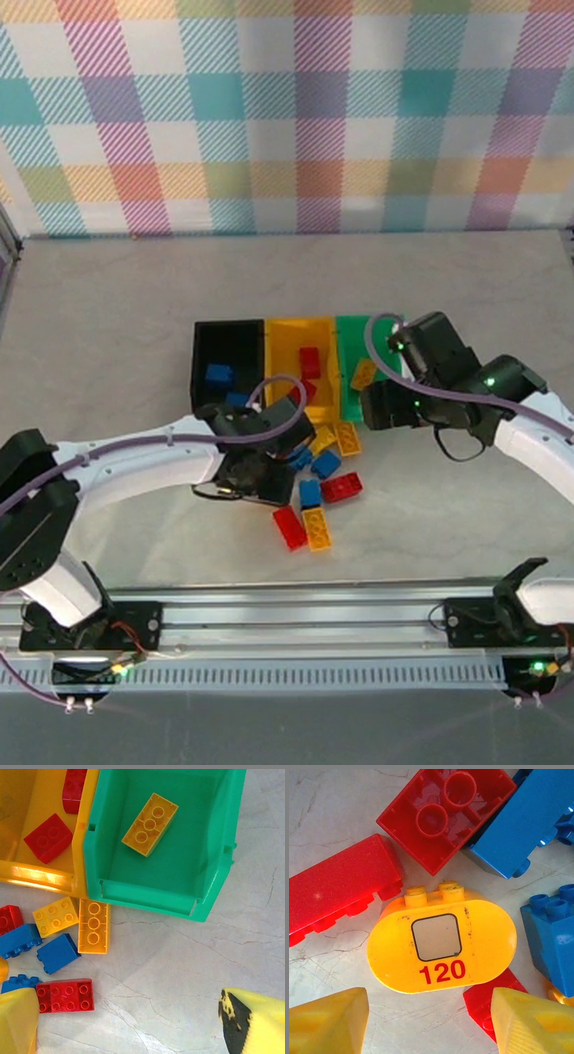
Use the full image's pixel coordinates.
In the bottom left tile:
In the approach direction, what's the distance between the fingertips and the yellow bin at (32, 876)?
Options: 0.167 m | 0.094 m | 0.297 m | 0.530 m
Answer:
0.167 m
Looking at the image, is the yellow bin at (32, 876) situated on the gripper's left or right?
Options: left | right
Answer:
left
